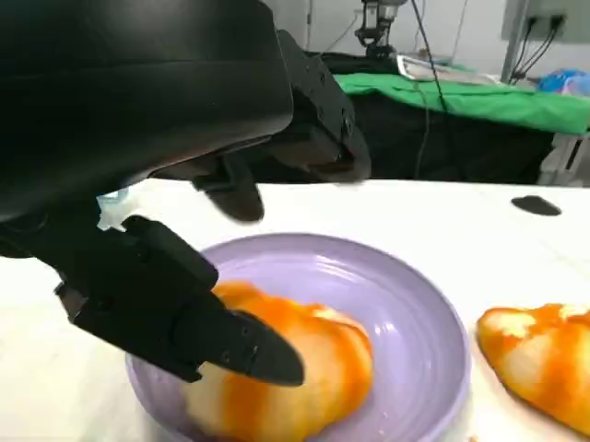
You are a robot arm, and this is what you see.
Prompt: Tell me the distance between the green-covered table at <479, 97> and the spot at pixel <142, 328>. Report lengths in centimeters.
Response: Around 80.8 cm.

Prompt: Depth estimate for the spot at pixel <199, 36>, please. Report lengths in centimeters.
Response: Around 6.7 cm.

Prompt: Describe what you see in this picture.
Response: Your black gripper is over a purple plate holding an orange and cream bread-like item on a white table, with a similar item to the right and a green-and-black covered surface with equipment and cables in the background.

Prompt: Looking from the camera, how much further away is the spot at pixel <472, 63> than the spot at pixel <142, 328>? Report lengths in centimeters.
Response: Around 179.5 cm.

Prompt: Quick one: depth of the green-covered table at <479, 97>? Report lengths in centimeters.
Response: Around 73.0 cm.

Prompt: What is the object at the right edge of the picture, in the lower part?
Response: It is a cream-coloured, bread-like item with orange streaks.

